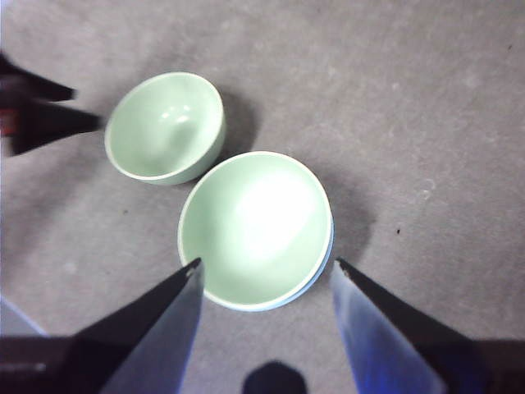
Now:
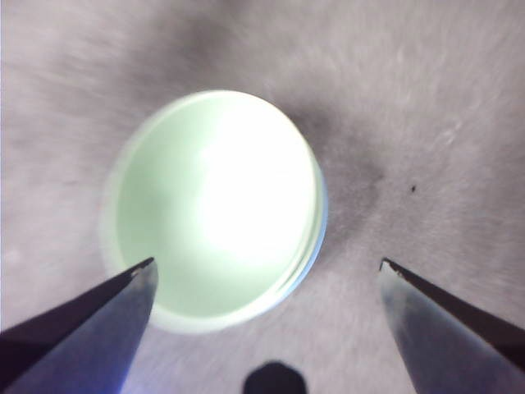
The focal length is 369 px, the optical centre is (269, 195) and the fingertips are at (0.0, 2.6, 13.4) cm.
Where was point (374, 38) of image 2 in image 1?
[372, 118]
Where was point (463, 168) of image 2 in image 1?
[436, 218]
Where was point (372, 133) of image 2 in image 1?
[368, 187]
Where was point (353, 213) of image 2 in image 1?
[351, 247]
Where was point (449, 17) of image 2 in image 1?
[429, 106]
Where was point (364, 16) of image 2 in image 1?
[365, 101]
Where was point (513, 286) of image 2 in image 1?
[471, 308]
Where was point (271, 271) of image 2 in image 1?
[287, 282]
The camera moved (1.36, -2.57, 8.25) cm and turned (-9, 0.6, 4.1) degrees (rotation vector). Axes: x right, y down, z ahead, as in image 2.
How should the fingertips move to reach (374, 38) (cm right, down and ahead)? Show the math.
Match in image 1: (372, 118)
Lens distortion: small, but there's too little parallax to triangulate reliably
Estimated depth ≈ 30.6 cm
Right of the camera = (x - centre x) * depth / focal length = (374 - 269) * 30.6 / 369 = 8.7 cm
Down from the camera = (y - centre y) * depth / focal length = (38 - 195) * 30.6 / 369 = -13.0 cm
From the fingertips = (right, down, depth) - fingertips = (8.7, -13.0, 30.6) - (0.0, 2.6, 13.4) = (8.7, -15.6, 17.2) cm
Between the fingers? no
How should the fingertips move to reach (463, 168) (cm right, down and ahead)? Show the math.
Match in image 1: (436, 218)
Lens distortion: small
Without the rotation = (436, 218) rotated by (9, -0.6, -4.1) degrees = (431, 148)
Disparity in x = 431 - 463 = -32 px
Pixels from centre = 431 - 269 = 162 px
Depth = (focal length * move right - pixels from centre * move ahead) / disparity = (369 * 1.36 - 162 * 8.25) / (-32) = (501.84 - 1336.5) / (-32) = -834.66 / (-32) = 26.1 cm
Right of the camera = (x - centre x) * depth / focal length = (463 - 269) * 26.1 / 369 = 13.7 cm
Down from the camera = (y - centre y) * depth / focal length = (168 - 195) * 26.1 / 369 = -1.9 cm
From the fingertips = (right, down, depth) - fingertips = (13.7, -1.9, 26.1) - (0.0, 2.6, 13.4) = (13.7, -4.5, 12.7) cm
Between the fingers? no
